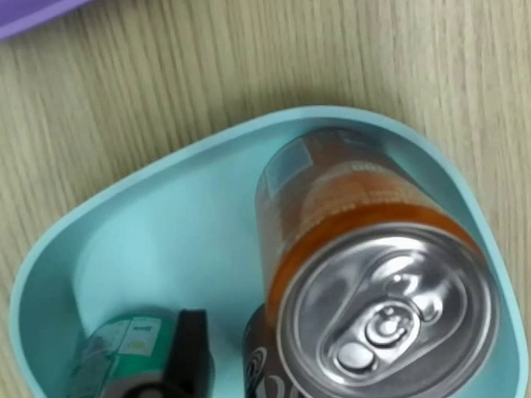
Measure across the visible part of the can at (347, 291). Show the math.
Actual size ~ 5.3 cm
Edge pixels: (281, 358), (436, 203)
Size in pixels = sqrt((436 - 281)**2 + (358 - 203)**2) = 219 px
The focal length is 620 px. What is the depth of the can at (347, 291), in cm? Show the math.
Distance from the camera = focal length * actual size / size in pixels = 620 * 5.3 / 219 = 15.0 cm
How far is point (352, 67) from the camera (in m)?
0.228
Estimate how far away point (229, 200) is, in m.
0.245
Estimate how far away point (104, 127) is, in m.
0.235
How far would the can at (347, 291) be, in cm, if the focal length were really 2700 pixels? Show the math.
Distance from the camera = focal length * actual size / size in pixels = 2700 * 5.3 / 219 = 65.3 cm
